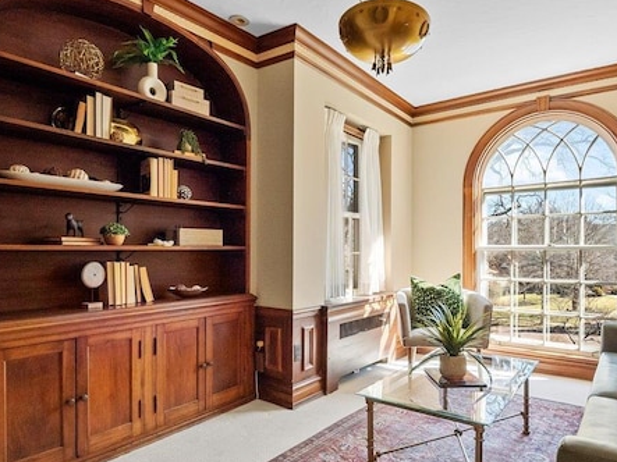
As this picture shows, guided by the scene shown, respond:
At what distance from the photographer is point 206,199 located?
354cm

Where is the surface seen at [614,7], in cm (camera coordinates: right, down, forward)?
(204, -148, 288)

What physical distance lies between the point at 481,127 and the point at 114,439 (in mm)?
4266

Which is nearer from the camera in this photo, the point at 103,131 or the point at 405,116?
the point at 103,131

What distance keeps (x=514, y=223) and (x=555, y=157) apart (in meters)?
0.73

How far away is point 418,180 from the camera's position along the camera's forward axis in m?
5.02

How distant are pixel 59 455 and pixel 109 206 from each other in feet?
4.89

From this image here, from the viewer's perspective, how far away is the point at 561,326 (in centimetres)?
411

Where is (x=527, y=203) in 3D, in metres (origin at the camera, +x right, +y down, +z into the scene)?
(2.24, -0.27, 4.37)

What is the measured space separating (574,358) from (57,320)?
164 inches

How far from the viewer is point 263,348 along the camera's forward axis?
340cm

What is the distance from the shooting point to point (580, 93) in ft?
13.2

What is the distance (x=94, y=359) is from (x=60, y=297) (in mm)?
499

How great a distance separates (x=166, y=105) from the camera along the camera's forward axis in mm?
2942

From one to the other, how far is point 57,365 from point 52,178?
3.23 feet

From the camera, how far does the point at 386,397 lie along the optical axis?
2.16 m

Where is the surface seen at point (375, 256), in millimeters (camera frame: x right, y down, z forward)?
(688, 268, 4420)

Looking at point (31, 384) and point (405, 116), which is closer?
point (31, 384)

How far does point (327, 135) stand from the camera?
3788mm

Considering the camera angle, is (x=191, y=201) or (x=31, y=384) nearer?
(x=31, y=384)

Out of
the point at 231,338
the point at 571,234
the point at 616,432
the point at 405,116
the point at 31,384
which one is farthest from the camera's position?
the point at 405,116

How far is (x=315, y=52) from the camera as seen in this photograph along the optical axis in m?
3.52

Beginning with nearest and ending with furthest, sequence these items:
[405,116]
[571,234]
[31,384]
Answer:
[31,384], [571,234], [405,116]
